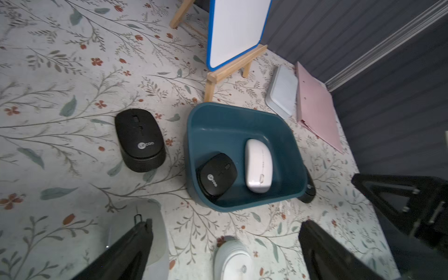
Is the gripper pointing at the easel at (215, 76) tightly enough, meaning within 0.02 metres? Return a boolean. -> false
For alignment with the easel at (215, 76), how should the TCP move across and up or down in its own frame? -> left 0.014 metres, up 0.057 metres
